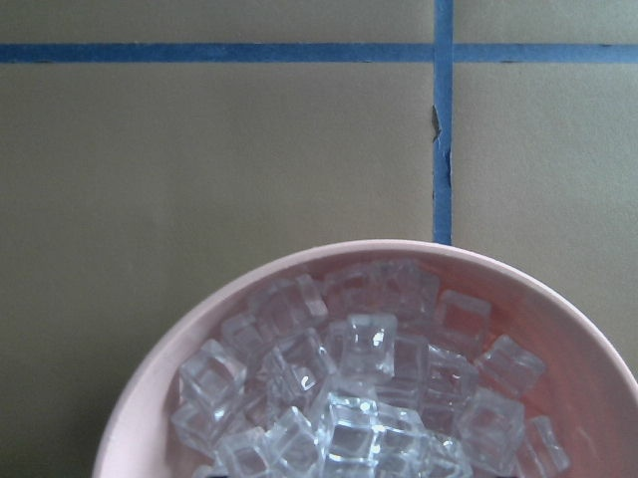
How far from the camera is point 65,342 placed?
251 mm

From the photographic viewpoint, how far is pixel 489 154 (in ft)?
0.83

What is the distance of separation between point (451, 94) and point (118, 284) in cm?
20.8

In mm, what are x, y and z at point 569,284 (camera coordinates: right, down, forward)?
(140, 26, 258)

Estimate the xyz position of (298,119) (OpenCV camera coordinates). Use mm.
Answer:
(-12, -64, 249)

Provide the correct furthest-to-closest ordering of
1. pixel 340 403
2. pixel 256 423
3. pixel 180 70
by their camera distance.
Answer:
pixel 180 70 → pixel 256 423 → pixel 340 403

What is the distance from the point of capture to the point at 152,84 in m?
0.25

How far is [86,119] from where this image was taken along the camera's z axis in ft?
0.81

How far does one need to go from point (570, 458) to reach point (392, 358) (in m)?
0.10

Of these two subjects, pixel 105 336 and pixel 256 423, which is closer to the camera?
pixel 256 423

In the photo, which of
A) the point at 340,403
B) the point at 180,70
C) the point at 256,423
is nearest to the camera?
the point at 340,403

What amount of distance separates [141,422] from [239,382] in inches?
1.60

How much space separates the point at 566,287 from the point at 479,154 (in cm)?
8.9

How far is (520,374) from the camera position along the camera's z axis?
20.3 cm

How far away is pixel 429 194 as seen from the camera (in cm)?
25.3

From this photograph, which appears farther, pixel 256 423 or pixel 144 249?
pixel 144 249

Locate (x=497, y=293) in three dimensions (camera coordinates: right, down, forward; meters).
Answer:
(0.071, 0.022, 0.185)

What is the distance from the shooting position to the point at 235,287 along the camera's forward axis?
15.3 centimetres

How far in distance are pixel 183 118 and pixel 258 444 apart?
0.17 metres

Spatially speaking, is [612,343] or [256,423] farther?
[612,343]

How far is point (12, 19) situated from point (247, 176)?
0.489ft

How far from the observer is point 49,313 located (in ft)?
0.82

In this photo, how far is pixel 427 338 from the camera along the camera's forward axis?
7.91 inches
